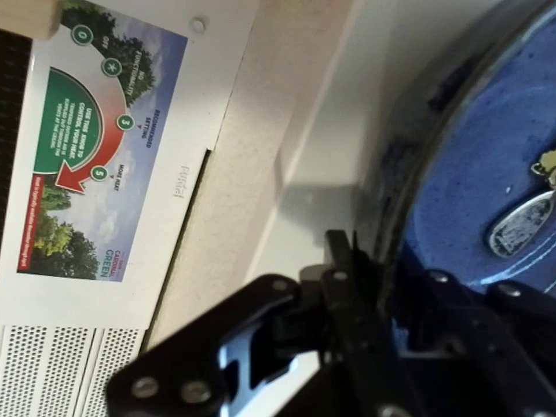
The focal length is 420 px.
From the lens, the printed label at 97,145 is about 30.6 cm away.
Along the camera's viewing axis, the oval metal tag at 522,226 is 17.9 cm out.
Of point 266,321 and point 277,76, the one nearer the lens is point 266,321.
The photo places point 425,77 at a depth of 16.3 cm.
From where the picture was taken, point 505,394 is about 7.3 cm away.
